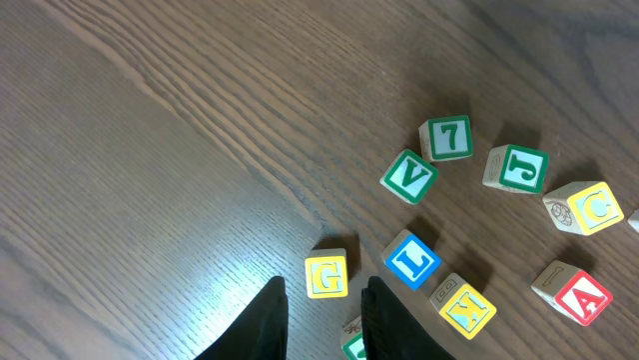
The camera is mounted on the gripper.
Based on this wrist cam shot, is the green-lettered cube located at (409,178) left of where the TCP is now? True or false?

false

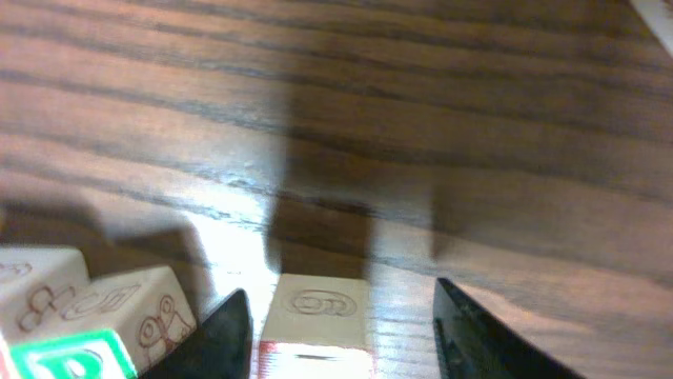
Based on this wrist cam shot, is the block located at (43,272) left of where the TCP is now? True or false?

true

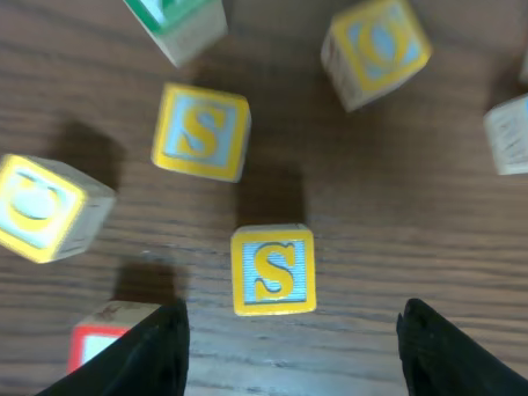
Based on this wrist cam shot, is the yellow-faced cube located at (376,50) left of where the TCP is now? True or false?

false

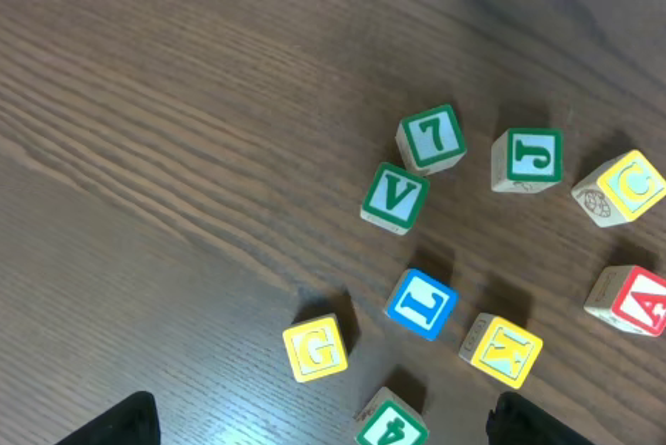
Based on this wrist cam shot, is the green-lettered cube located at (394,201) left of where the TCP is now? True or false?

false

